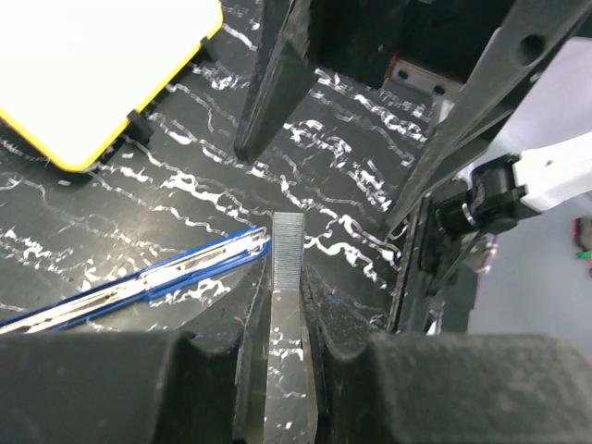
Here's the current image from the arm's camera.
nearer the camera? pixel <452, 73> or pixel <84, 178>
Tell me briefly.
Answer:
Going with pixel <452, 73>.
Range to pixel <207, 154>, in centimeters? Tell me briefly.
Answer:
Approximately 43.9cm.
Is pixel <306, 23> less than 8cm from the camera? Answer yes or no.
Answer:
No.
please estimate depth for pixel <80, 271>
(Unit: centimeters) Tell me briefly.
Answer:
Roughly 34.5cm from the viewpoint.
